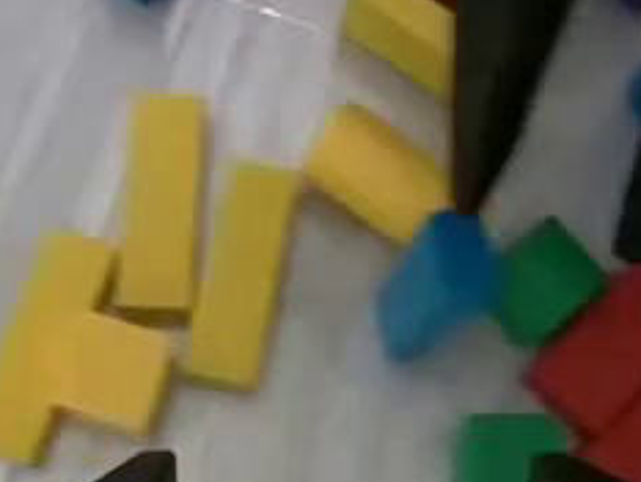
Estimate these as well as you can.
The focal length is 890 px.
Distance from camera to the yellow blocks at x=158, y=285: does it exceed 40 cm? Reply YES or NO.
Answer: NO
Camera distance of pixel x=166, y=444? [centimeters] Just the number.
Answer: 28.4
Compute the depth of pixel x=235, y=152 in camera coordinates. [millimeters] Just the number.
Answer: 323
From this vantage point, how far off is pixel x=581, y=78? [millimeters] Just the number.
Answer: 350
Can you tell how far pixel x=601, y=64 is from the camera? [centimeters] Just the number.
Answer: 35.4
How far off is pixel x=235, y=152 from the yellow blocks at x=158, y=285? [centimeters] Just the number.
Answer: 6.2
